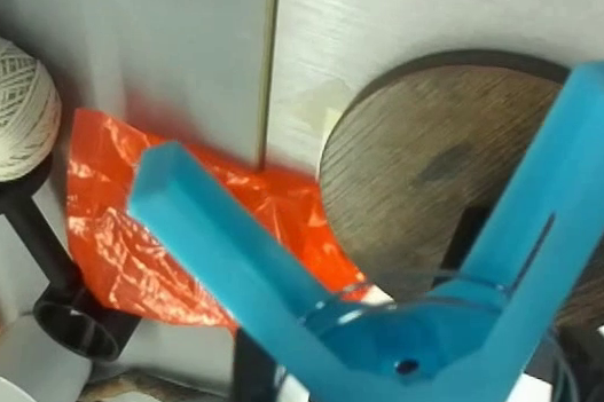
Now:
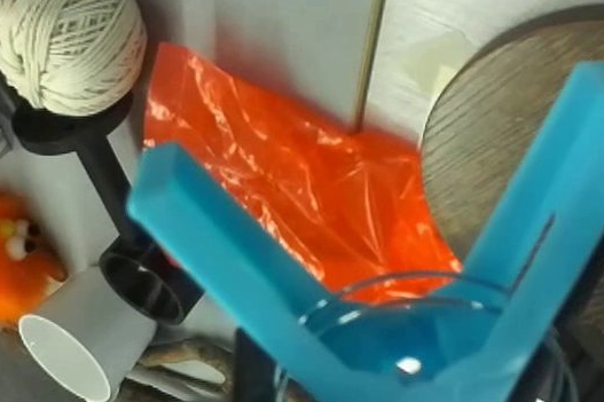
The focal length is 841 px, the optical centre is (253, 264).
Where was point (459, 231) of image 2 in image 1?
[359, 249]
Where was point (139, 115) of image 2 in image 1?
[60, 174]
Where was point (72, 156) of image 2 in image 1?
[1, 218]
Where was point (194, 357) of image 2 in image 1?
[132, 389]
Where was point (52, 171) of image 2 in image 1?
out of view
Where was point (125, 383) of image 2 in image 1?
out of view
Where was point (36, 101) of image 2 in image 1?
out of view
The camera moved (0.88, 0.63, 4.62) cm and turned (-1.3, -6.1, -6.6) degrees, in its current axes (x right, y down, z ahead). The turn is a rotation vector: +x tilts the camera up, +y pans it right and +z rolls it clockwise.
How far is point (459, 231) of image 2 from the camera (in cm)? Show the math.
Match in image 1: (359, 249)
Lens distortion: small
Corrected for the turn = (359, 249) rotated by (1.3, 6.1, 6.6) degrees = (454, 247)
Shift in y = 247 - 231 = 16 px
Pixels from centre = 247 - 264 = -17 px
Depth = (focal length × move down - pixels from centre × move ahead) / shift = (841 × 0.63 - (-17) × 4.62) / 16 = (529.83 - (-78.54)) / 16 = 608.37 / 16 = 38.0 cm
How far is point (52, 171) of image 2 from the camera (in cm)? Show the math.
Match in image 1: out of view, so can't triangulate
Depth ≈ 60.1 cm
